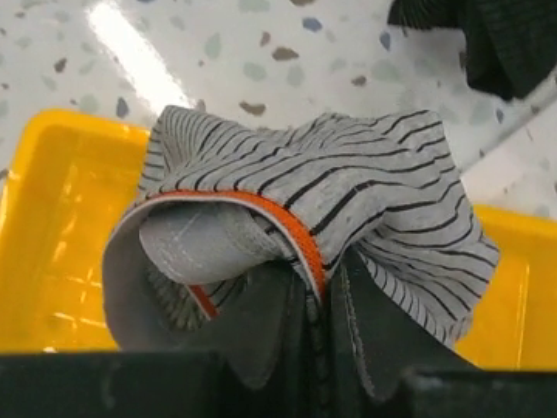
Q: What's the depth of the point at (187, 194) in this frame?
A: around 0.13 meters
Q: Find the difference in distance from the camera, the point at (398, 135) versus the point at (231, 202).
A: around 0.02 meters
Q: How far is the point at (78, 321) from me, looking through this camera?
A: around 0.42 meters
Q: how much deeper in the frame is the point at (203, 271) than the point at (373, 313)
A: around 0.04 meters
